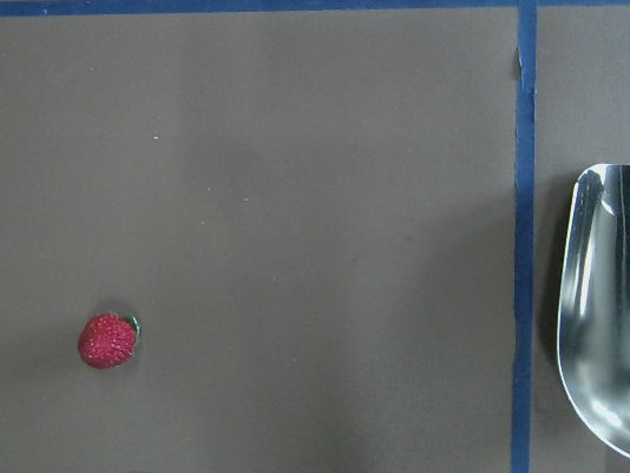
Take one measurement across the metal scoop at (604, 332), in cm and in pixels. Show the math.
Real size ≈ 14.1 cm
Edges: (604, 164), (604, 441)
Size in the image = 441 − 164 = 277 px
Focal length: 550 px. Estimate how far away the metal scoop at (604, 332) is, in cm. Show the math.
Distance = focal length × real size / size in the image = 550 × 14.1 / 277 = 28.0 cm
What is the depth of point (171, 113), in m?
0.33
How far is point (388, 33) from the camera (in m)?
0.32
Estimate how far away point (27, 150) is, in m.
0.34
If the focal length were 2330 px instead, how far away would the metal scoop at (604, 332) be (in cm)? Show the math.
Distance = focal length × real size / size in the image = 2330 × 14.1 / 277 = 118.6 cm
